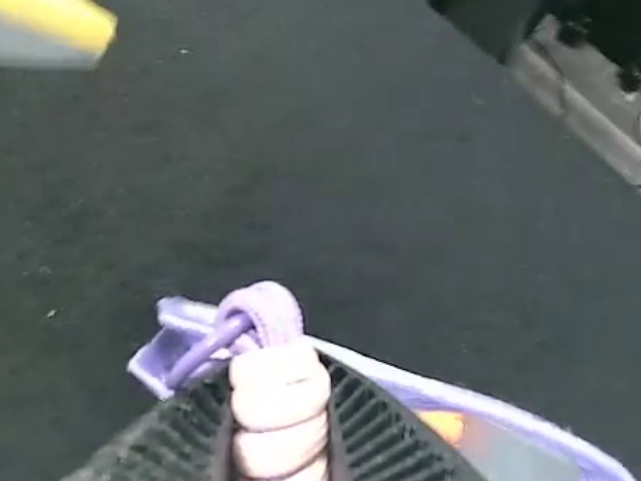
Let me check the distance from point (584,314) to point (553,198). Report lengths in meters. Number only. 0.083
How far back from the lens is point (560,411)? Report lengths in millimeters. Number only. 379
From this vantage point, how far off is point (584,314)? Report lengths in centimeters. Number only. 41.1
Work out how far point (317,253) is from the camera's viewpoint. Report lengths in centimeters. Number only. 38.0
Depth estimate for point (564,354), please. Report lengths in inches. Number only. 15.6
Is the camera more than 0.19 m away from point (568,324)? yes
